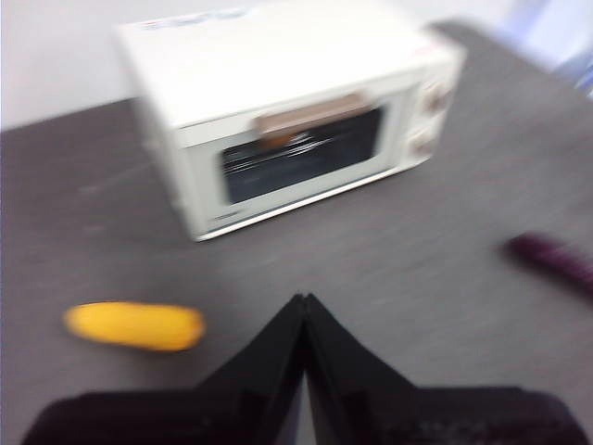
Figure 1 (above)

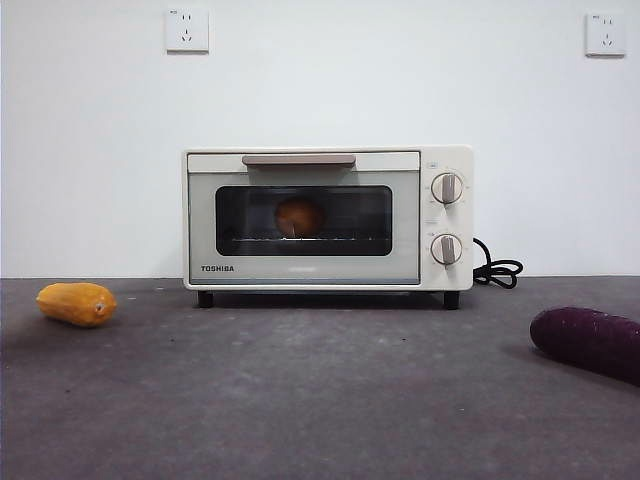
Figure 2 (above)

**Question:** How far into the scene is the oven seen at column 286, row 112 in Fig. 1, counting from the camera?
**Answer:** Depth: 427 mm.

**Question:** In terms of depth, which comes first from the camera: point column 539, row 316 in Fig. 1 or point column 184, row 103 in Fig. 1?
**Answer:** Looks like point column 184, row 103 in Fig. 1.

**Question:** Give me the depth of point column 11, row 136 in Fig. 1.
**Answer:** Around 673 mm.

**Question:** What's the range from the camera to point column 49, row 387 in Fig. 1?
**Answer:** It's roughly 430 mm from the lens.

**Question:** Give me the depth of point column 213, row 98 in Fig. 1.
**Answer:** Around 413 mm.

